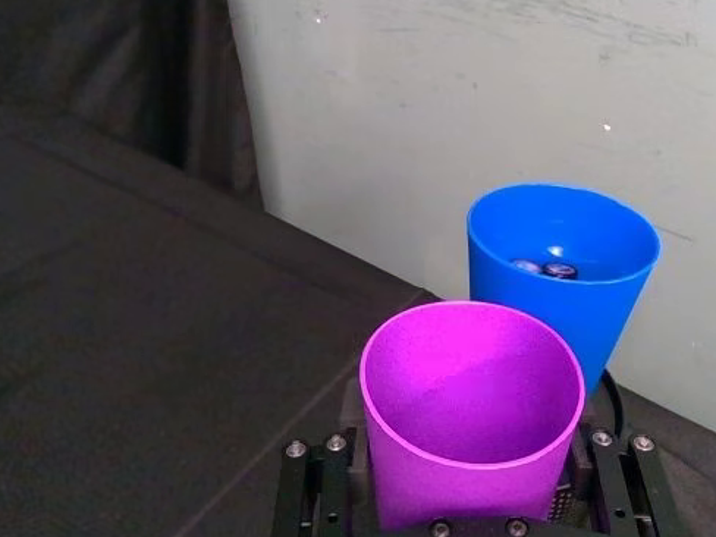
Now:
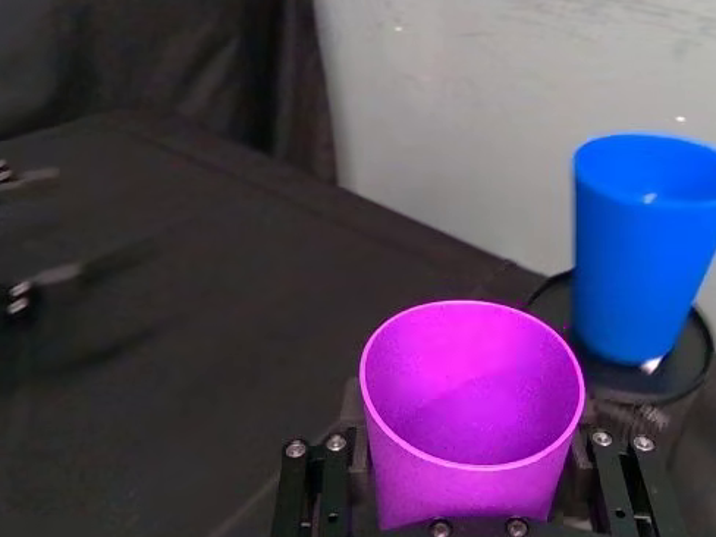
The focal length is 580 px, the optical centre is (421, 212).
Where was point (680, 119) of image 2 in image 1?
[605, 128]
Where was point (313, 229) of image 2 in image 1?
[209, 254]
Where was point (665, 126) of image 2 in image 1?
[591, 134]
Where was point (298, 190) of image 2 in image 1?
[197, 206]
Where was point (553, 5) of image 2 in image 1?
[478, 2]
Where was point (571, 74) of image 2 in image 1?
[497, 76]
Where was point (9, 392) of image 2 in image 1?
out of view
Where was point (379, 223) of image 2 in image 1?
[284, 246]
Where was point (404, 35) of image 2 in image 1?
[324, 27]
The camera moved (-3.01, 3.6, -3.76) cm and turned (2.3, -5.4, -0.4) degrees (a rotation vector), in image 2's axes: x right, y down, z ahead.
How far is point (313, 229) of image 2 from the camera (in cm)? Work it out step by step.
In image 1: (209, 254)
Lens distortion: small
Without the rotation = (209, 254) rotated by (-2.3, 5.4, 0.4) degrees = (268, 275)
Parallax in y = 275 - 229 = 46 px
Pixels from centre = 275 - 212 = 63 px
Depth = (focal length × move down - pixels from centre × move ahead) / parallax = (580 × 3.6 - 63 × (-3.76)) / 46 = (2088 - (-236.88)) / 46 = 2324.88 / 46 = 50.5 cm
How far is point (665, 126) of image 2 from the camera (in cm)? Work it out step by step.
In image 1: (591, 134)
Lens distortion: small
Without the rotation = (591, 134) rotated by (-2.3, 5.4, 0.4) degrees = (652, 157)
Parallax in y = 157 - 126 = 31 px
Pixels from centre = 157 - 212 = -55 px
Depth = (focal length × move down - pixels from centre × move ahead) / parallax = (580 × 3.6 - (-55) × (-3.76)) / 31 = (2088 - 206.8) / 31 = 1881.2 / 31 = 60.7 cm
